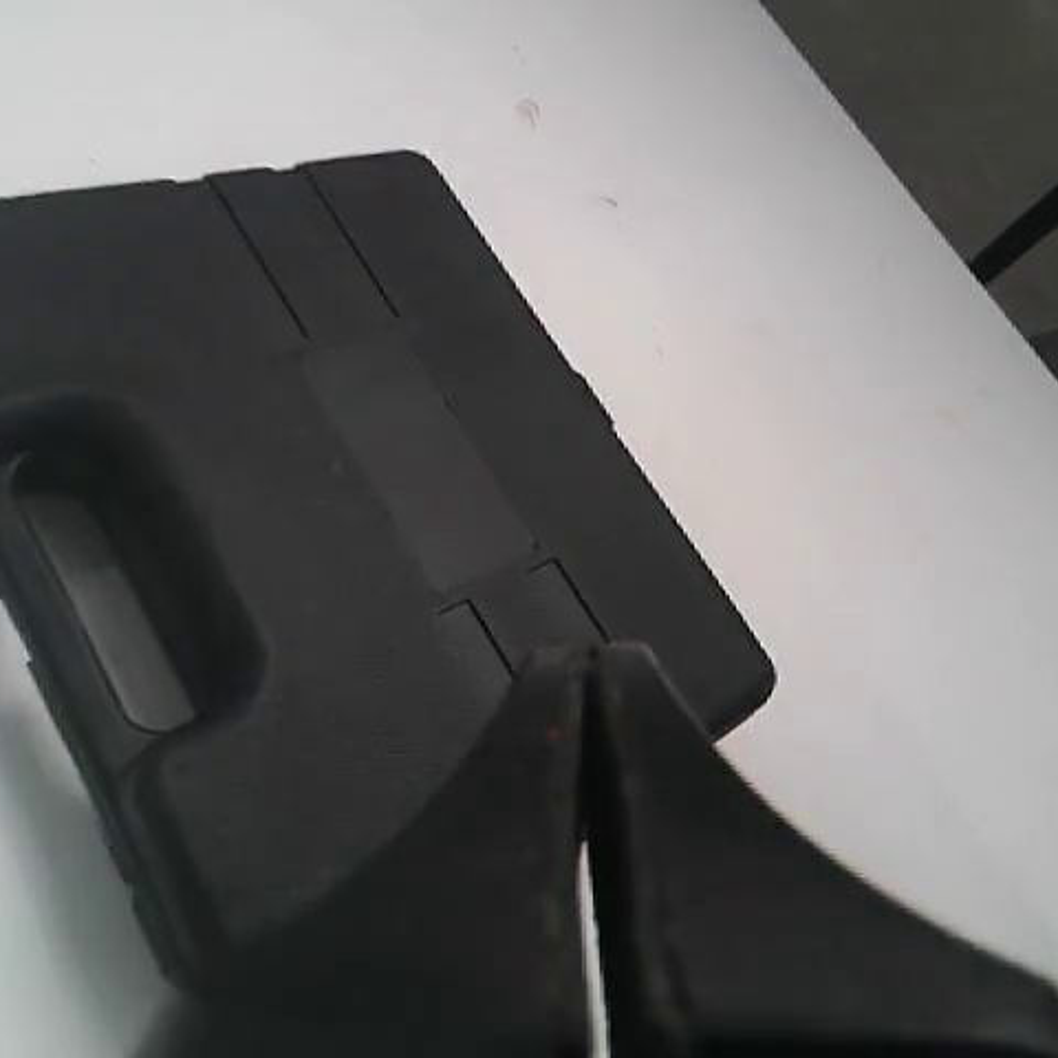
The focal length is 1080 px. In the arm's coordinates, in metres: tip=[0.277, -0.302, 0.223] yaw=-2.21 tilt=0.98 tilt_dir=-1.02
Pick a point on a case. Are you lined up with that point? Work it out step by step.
Case: pixel (318, 505)
Where the gripper would land, going straight down: (198, 954)
Offset right in the image ~ 0.015 m
Offset up in the image ~ 0.131 m
Image right, in the arm's axes = (cos(yaw), sin(yaw)) = (cos(-2.21), sin(-2.21)) = (-0.597, -0.803)
Image up, in the arm's axes = (-sin(yaw), cos(yaw)) = (0.803, -0.597)
Move = offset right * image right + offset up * image up = 0.015 * (-0.597, -0.803) + 0.131 * (0.803, -0.597) = (0.096, -0.090) m
Target = tip + move = (0.277, -0.302) + (0.096, -0.090) = (0.373, -0.392) m
Distance to move = sqrt(0.096**2 + (-0.090)**2) = 0.132 m
Lined up (within 0.02 m)? 0.132 >= 0.02, so no
